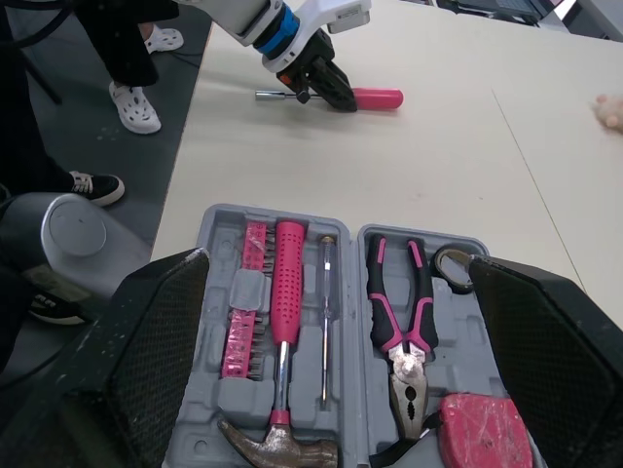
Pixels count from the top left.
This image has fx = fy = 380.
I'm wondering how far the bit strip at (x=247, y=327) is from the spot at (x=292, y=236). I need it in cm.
about 8.3 cm
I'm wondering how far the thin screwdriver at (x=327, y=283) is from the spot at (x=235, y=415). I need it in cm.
about 11.3 cm
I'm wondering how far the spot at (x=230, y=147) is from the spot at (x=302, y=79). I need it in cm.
about 11.1 cm
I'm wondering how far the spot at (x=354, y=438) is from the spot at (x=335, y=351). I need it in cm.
about 5.5 cm
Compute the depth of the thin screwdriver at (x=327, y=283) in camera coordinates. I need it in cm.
about 29.4 cm
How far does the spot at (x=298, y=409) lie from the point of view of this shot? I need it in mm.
about 238 mm
